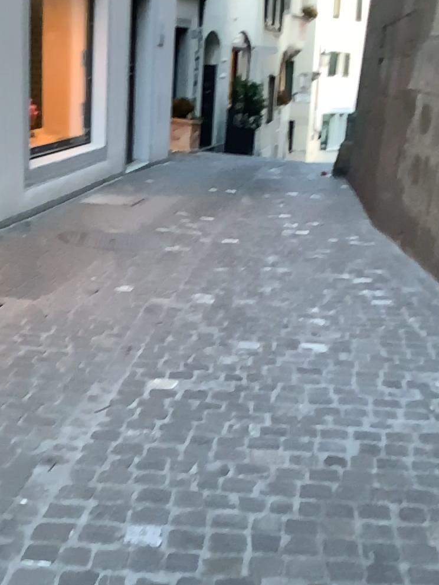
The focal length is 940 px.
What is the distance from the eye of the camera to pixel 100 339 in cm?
396

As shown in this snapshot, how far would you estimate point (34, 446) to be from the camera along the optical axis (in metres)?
2.90

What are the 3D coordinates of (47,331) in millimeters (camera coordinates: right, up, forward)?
(-746, -169, 4058)

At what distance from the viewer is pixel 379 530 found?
245cm

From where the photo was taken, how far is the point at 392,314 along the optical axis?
454cm

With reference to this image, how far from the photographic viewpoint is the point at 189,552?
2.32 metres

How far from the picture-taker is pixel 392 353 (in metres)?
3.91

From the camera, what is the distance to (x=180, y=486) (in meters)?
2.67

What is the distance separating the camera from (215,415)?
319 cm

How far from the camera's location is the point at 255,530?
7.98 ft
